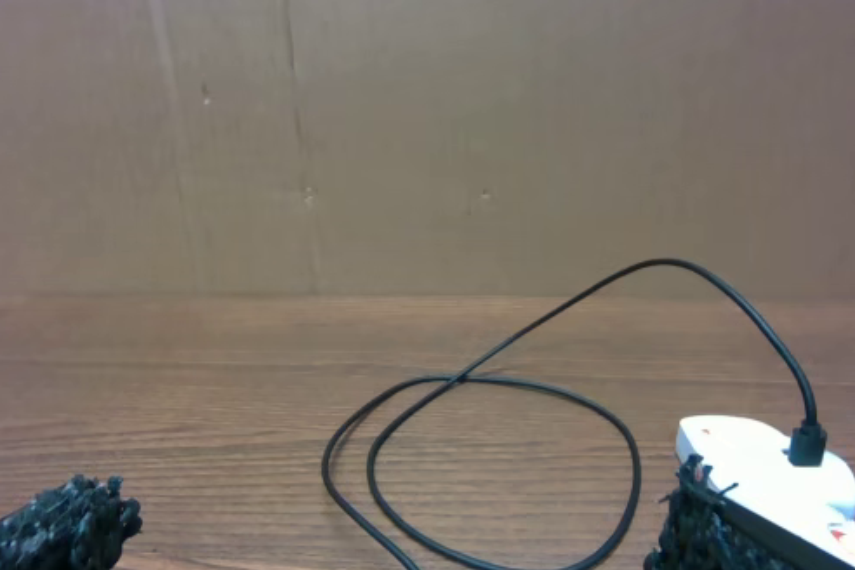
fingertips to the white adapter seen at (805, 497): 261 mm
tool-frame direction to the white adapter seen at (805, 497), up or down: down
